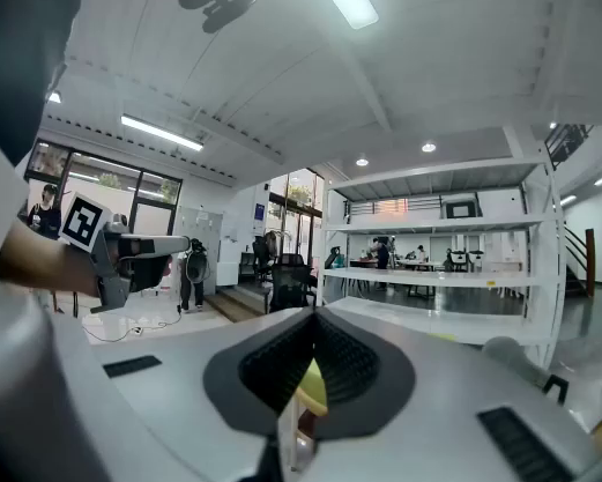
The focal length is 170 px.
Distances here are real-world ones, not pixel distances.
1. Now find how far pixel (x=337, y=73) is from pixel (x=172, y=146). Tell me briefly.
As the crow flies, pixel (x=172, y=146) to pixel (x=337, y=73) is 3.44m.
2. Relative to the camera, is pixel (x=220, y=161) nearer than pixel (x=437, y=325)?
no
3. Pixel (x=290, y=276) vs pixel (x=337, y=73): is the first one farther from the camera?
yes
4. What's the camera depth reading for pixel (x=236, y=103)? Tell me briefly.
The distance from the camera to pixel (x=236, y=103) is 1.77m.
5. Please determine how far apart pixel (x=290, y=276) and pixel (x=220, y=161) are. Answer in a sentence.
In the real scene, pixel (x=290, y=276) and pixel (x=220, y=161) are separated by 3.00m, point to point.
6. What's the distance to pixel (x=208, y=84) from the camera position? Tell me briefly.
The depth of pixel (x=208, y=84) is 1.44m.
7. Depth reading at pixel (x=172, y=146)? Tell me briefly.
The estimated depth of pixel (x=172, y=146) from the camera is 2.87m.
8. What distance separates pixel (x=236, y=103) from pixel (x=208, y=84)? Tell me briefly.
As the crow flies, pixel (x=236, y=103) to pixel (x=208, y=84) is 0.42m.
